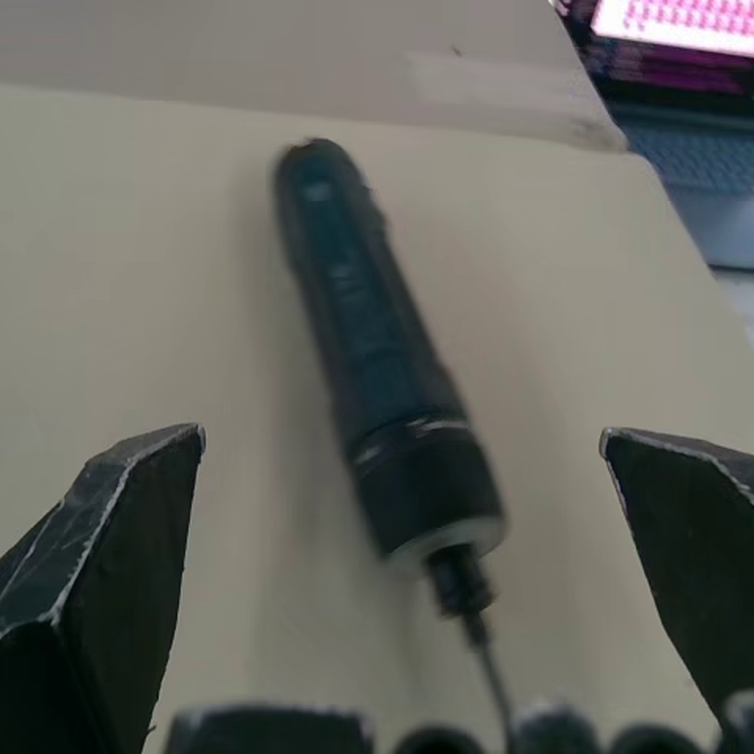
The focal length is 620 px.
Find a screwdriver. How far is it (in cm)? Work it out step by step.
Location: (379, 368)
Edges: (347, 469), (469, 422)
Size in the image = √((469 − 347)² + (469 − 422)²) = 131 px
Physical size ≈ 3.3 cm
Depth = focal length × physical size ÷ size in the image = 620 × 3.3 ÷ 131 = 15.6 cm
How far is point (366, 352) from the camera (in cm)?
17.1
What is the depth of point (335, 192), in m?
0.21
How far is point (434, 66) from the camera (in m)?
0.33
